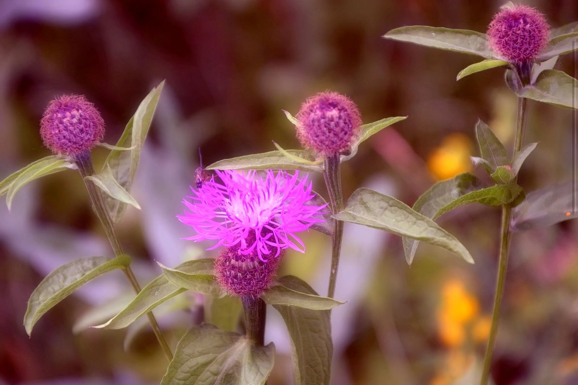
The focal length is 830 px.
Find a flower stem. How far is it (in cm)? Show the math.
Pixel: (113, 237)
Edge pixels: (78, 156), (168, 359)
Apparent size = sqrt((168 - 78)**2 + (359 - 156)**2) = 222 px
Actual size ~ 5.3 cm
Depth = focal length * actual size / apparent size = 830 * 5.3 / 222 = 19.8 cm
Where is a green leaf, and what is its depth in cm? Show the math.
Pixel: (131, 157)
Edge pixels: (112, 220), (164, 81)
Apparent size = sqrt((164 - 112)**2 + (220 - 81)**2) = 148 px
Actual size ~ 3.6 cm
Depth = focal length * actual size / apparent size = 830 * 3.6 / 148 = 20.2 cm
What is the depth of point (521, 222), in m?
0.205
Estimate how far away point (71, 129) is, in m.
0.190
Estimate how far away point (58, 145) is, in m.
0.190
